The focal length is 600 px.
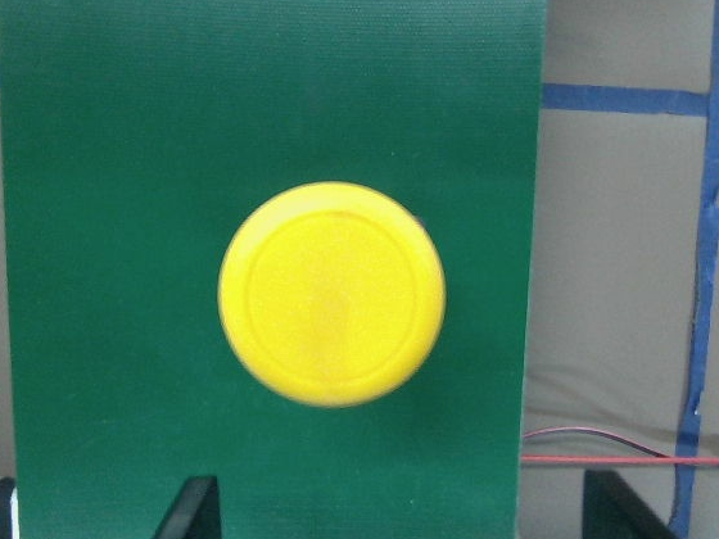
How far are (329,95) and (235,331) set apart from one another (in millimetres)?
71

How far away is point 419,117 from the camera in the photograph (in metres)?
0.167

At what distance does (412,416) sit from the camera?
176 millimetres

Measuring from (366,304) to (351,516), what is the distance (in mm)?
80

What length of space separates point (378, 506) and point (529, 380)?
0.102m

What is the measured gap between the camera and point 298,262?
0.134 meters

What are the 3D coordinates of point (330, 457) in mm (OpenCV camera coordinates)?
(-9, 56, 177)

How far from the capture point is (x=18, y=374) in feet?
0.549

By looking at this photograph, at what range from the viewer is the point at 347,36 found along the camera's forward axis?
6.45 inches

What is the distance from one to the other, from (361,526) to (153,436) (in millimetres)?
67

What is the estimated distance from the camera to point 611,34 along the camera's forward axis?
0.239 meters

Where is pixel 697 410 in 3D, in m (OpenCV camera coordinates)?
(0.146, 0.061, 0.258)

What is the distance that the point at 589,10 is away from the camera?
23.8 centimetres

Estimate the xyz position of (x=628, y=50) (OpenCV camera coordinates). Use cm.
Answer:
(10.8, -8.8, 24.0)

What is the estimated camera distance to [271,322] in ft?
0.443

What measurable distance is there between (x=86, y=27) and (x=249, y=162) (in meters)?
0.055

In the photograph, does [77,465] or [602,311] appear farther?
[602,311]

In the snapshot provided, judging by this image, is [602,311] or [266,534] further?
[602,311]

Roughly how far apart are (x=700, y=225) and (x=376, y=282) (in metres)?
0.181

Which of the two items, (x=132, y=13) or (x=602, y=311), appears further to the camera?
(x=602, y=311)

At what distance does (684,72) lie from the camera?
242mm
